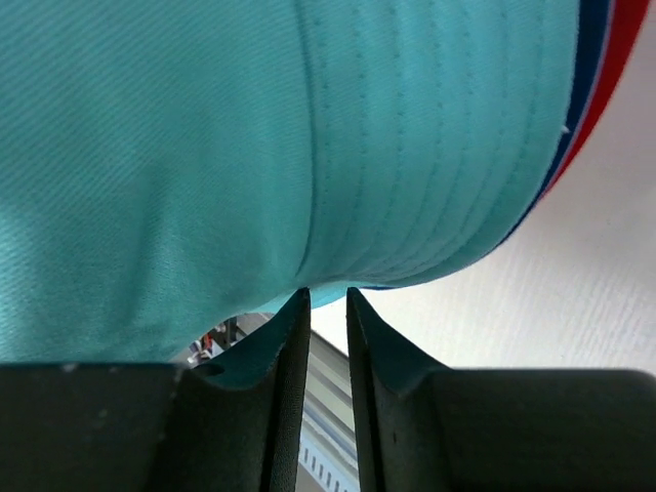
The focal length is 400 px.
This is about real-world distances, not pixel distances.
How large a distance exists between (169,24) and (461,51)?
6.1 cm

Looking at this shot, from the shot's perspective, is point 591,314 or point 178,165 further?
point 591,314

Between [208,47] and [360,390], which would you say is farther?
[360,390]

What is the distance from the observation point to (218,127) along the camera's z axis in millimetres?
76

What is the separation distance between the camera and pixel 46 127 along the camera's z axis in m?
0.061

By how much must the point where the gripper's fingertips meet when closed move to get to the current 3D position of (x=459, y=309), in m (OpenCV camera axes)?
(0.082, 0.021, 0.092)

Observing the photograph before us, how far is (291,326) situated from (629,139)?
0.163m

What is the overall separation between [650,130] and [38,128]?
20.3 centimetres

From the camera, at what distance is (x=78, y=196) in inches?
2.74

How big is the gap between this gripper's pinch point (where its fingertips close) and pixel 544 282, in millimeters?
124

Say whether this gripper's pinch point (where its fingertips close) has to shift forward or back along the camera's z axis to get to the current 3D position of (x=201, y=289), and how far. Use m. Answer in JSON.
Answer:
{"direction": "back", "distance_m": 0.052}

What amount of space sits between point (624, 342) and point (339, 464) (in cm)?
26.5

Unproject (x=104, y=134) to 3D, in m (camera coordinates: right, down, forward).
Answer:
(-0.037, -0.019, 0.066)

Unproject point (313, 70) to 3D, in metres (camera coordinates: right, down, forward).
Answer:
(-0.003, -0.035, 0.079)

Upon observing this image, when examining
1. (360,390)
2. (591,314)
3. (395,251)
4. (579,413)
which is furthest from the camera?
(591,314)

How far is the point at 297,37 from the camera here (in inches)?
2.91

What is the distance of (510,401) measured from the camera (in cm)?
3.3

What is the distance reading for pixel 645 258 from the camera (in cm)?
16.8

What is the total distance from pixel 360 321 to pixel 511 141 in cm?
6.3

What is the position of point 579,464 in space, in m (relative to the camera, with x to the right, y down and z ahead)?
(0.019, 0.016, 0.029)

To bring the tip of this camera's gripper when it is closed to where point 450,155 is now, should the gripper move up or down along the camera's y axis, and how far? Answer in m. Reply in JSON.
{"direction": "up", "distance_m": 0.041}

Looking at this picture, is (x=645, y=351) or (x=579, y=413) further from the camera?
(x=645, y=351)

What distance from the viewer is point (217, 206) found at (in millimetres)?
86

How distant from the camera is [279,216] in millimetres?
96

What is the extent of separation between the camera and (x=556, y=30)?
0.294 feet

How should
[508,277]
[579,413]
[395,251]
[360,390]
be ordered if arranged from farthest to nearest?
[508,277]
[395,251]
[360,390]
[579,413]
